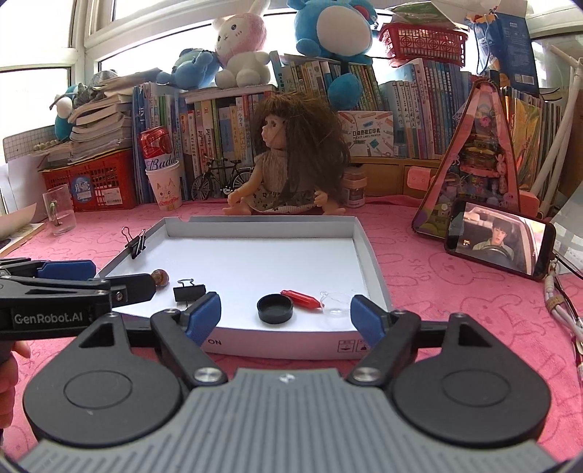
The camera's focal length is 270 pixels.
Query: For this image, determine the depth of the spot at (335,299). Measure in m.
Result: The spot at (335,299) lies at roughly 0.267 m from the camera.
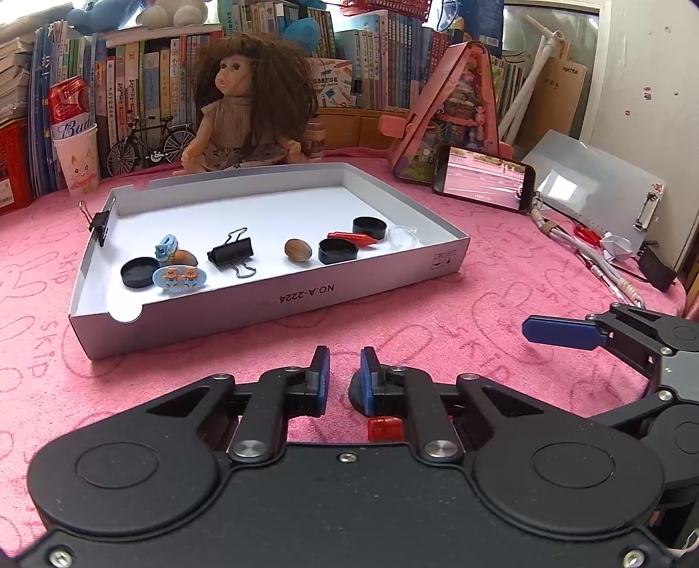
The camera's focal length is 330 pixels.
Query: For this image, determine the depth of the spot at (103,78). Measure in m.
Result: The spot at (103,78) lies at roughly 0.348 m from the camera.
